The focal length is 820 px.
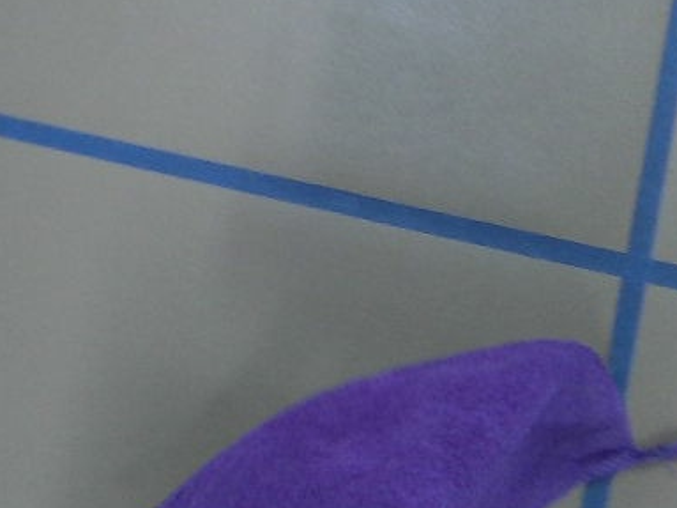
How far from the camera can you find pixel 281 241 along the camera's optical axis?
1.121ft

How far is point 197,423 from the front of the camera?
333 mm

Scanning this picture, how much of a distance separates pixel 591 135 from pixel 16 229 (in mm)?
246

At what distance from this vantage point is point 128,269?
0.340m

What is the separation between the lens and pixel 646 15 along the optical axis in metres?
0.354

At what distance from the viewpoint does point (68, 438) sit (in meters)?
0.331

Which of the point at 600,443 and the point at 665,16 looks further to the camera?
the point at 665,16

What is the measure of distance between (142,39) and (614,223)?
0.705 ft

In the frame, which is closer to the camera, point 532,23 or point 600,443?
point 600,443

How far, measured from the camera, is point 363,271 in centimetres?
34.0

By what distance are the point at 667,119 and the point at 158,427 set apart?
0.805 ft

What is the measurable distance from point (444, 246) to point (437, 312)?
1.07 inches

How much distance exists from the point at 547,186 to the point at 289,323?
12.1cm

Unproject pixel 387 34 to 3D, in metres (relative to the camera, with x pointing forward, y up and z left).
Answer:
(0.353, 0.094, -0.021)

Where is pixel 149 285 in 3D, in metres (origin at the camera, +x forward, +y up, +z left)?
(0.339, -0.013, 0.080)

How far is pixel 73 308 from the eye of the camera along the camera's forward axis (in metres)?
0.338

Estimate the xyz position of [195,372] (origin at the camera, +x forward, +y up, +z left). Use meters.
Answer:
(0.335, -0.049, 0.059)

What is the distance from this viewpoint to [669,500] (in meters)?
0.330

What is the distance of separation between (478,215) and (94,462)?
0.617 feet

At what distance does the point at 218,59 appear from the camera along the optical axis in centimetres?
35.2
